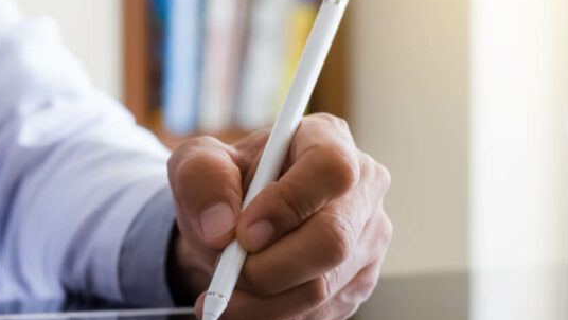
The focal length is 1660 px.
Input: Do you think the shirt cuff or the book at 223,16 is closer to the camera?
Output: The shirt cuff
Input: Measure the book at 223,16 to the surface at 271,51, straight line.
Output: 0.07 m
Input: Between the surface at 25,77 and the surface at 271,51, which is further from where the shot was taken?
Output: The surface at 271,51
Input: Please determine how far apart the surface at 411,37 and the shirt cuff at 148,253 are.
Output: 1.04 m
